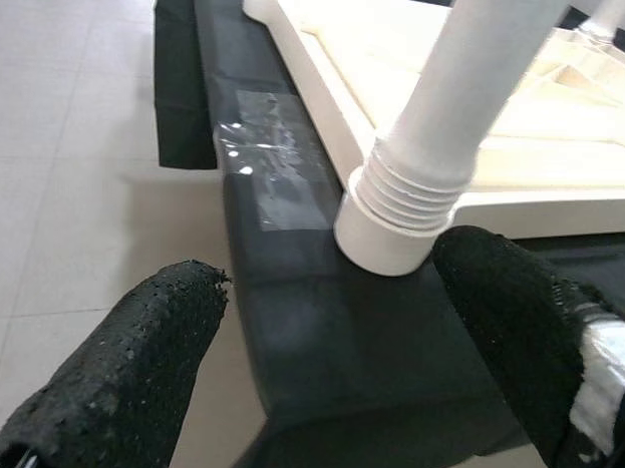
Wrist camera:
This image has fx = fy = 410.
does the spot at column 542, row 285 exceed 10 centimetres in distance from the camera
Nope
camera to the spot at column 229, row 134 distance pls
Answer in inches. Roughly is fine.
~10 inches
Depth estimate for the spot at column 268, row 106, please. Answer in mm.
~295 millimetres
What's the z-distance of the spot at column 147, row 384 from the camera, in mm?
~64 millimetres
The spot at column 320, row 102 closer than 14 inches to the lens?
Yep
